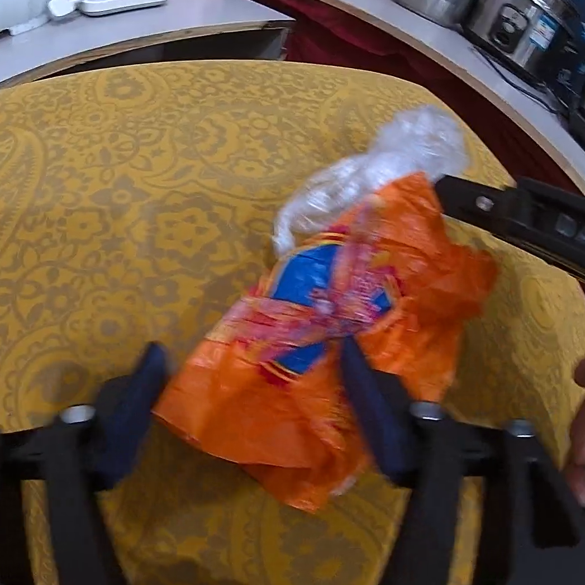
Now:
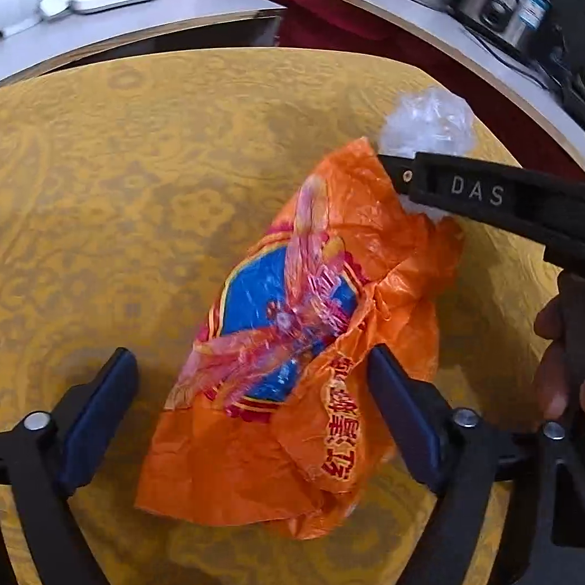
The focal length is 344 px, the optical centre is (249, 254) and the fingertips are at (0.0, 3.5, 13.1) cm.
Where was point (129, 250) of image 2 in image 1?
[113, 267]
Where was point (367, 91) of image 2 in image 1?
[367, 110]
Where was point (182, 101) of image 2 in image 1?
[178, 114]
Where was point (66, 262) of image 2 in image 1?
[52, 275]
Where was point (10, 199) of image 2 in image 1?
[2, 206]
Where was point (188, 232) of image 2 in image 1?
[171, 252]
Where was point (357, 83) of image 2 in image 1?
[358, 101]
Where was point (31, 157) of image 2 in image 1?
[23, 165]
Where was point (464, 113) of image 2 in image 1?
[454, 131]
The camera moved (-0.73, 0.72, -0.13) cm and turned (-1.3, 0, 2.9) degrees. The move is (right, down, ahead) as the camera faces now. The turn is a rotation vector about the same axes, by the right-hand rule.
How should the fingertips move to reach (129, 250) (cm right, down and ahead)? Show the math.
Match in image 1: (113, 267)
Lens distortion: too large to triangulate
Depth by eye ≈ 14.3 cm
Right of the camera ≈ -5.2 cm
Down from the camera ≈ -0.2 cm
Offset = (right, down, depth) − fingertips = (-5.2, -0.2, 14.3) − (0.0, 3.5, 13.1) = (-5.2, -3.7, 1.2) cm
Between the fingers? no
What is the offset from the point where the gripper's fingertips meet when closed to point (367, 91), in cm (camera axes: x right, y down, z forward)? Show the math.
Match in image 1: (367, 110)
Lens distortion: too large to triangulate
Depth by eye ≈ 25.5 cm
Right of the camera ≈ 10.0 cm
Down from the camera ≈ -13.7 cm
Offset = (right, down, depth) − fingertips = (10.0, -13.7, 25.5) − (0.0, 3.5, 13.1) = (10.0, -17.2, 12.4) cm
Between the fingers? no
